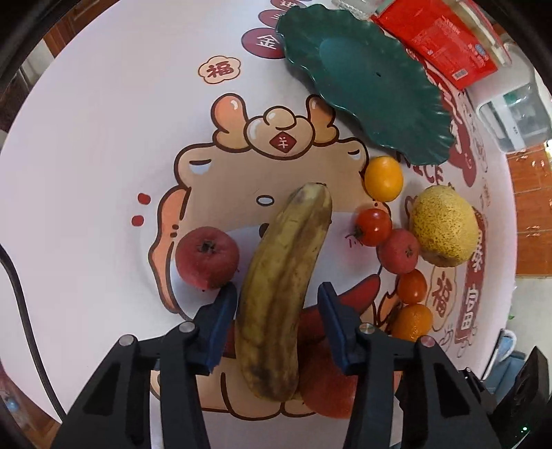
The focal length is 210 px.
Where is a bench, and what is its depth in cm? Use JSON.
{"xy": [104, 139], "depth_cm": 10.8}
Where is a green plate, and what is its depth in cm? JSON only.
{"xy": [366, 83], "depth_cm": 16.2}
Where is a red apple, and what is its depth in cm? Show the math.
Pixel: (207, 258)
Endpoints: (178, 244), (235, 272)
Span in pixels = sqrt((235 - 178)**2 + (272 - 244)**2) = 64 px
True span ~ 3.3 cm
Distance = focal length * true span / span in pixels = 210 * 3.3 / 64 = 10.8 cm
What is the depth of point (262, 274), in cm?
10.2
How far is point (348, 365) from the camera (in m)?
0.065
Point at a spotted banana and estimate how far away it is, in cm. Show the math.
Pixel: (287, 277)
Endpoints: (243, 281), (305, 294)
Span in pixels = sqrt((305 - 243)**2 + (294 - 281)**2) = 63 px
True span ~ 3.3 cm
Distance = focal length * true span / span in pixels = 210 * 3.3 / 63 = 11.0 cm
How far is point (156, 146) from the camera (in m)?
0.119
